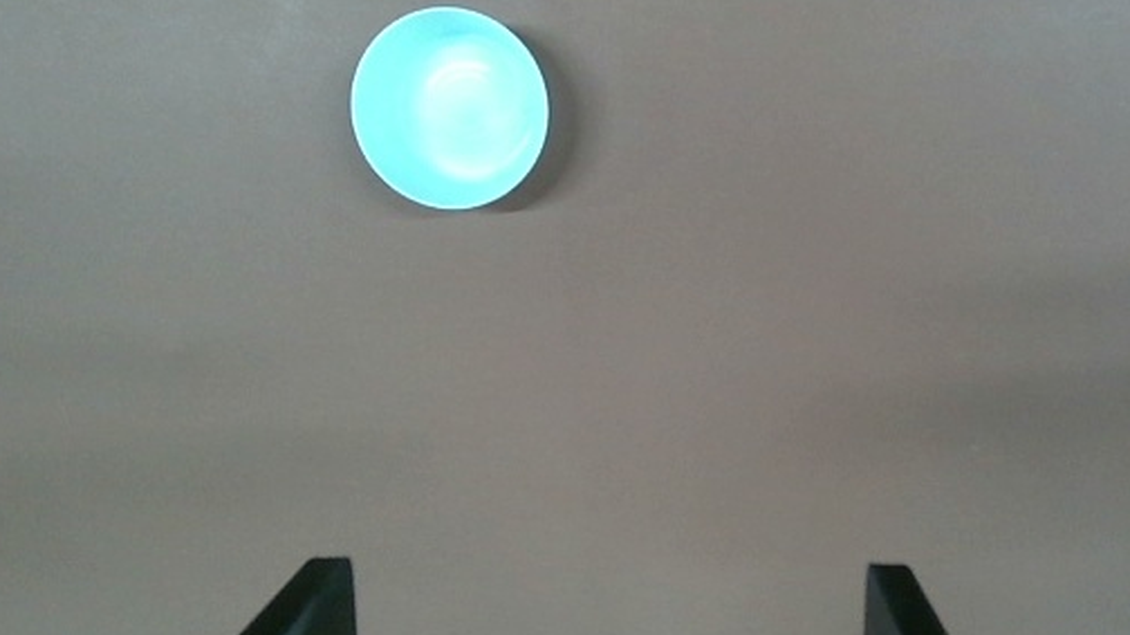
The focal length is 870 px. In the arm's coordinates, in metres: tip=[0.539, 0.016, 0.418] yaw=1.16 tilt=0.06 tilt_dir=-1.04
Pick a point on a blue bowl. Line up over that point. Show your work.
Blue bowl: at (449, 88)
Spot straight below the gripper: (674, 253)
Offset right in the picture ≈ -0.143 m
Offset up in the picture ≈ 0.109 m
Picture right, in the arm's axes = (cos(yaw), sin(yaw)) = (cos(1.16), sin(1.16)) = (0.399, 0.917)
Picture up, in the arm's axes = (-sin(yaw), cos(yaw)) = (-0.917, 0.399)
Move = offset right × picture right + offset up × picture up = -0.143 × (0.399, 0.917) + 0.109 × (-0.917, 0.399) = (-0.157, -0.088) m
New position = tip + move = (0.539, 0.016) + (-0.157, -0.088) = (0.382, -0.072) m
Distance to move = √((-0.157)² + (-0.088)²) = 0.180 m
Already lined up (within 0.02 m)? 0.180 ≥ 0.02, so no
